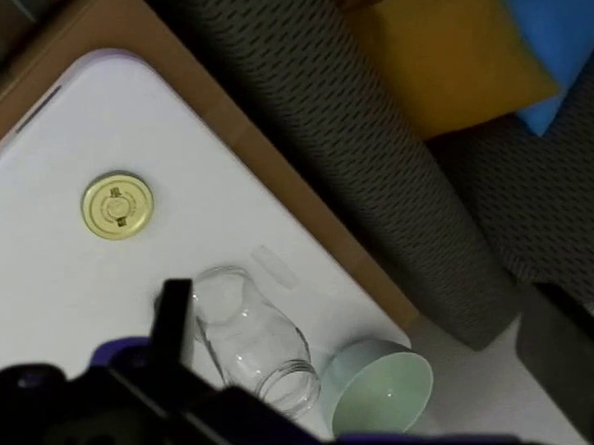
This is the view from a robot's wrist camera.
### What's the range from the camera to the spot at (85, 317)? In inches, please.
22.8 in

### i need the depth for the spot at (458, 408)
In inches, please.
39.0 in

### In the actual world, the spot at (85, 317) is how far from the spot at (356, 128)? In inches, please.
14.8 in

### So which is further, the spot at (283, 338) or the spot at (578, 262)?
The spot at (578, 262)

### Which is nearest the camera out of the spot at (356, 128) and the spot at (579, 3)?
The spot at (356, 128)

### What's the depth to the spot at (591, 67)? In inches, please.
37.5 in

